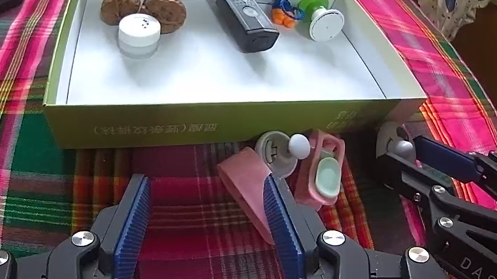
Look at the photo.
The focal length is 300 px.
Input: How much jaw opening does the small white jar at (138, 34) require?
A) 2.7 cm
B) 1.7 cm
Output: A
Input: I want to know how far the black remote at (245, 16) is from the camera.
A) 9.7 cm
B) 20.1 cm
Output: B
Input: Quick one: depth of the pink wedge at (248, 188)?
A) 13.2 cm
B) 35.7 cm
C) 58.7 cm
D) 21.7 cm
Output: A
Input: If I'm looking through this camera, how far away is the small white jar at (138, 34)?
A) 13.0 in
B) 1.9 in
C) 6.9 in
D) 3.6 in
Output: C
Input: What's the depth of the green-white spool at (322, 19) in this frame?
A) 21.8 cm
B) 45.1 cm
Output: A
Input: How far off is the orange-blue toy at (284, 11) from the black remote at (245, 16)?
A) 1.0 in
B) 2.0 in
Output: B
